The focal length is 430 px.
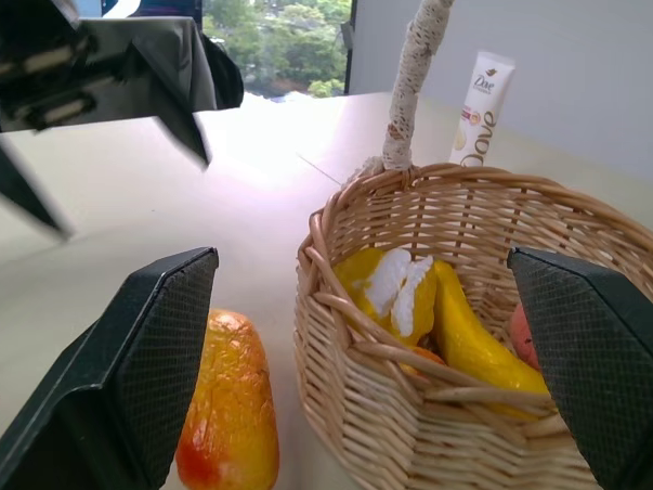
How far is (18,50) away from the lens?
0.620 feet

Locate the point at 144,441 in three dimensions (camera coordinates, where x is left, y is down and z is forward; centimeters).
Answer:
(2.7, 2.9, 6.3)

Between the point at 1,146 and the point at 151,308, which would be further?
the point at 1,146

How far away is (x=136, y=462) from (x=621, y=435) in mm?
72

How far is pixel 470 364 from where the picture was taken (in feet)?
0.76

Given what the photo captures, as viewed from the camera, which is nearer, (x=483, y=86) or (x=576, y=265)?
(x=576, y=265)

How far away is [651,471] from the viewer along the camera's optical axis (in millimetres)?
62

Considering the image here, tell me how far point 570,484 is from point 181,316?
0.15m

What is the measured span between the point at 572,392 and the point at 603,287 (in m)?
0.02

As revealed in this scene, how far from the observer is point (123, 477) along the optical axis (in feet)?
0.20

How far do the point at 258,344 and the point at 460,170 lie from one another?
6.69 inches

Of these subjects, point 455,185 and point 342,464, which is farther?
point 455,185

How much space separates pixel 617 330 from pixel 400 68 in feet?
0.67

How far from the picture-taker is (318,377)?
0.671ft

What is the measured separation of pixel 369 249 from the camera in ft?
0.91

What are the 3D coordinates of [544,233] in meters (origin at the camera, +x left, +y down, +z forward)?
(-0.146, -0.008, 0.286)

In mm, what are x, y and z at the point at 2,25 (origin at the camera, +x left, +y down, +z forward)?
(138, -93, 181)

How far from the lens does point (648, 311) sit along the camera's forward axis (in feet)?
0.22

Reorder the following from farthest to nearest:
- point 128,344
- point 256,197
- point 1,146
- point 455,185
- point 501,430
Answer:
point 256,197
point 455,185
point 1,146
point 501,430
point 128,344

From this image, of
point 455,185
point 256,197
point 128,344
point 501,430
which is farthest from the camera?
point 256,197

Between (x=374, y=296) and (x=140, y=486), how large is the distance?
18.6cm

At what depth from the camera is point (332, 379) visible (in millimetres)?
187

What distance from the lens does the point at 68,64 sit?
0.21 m
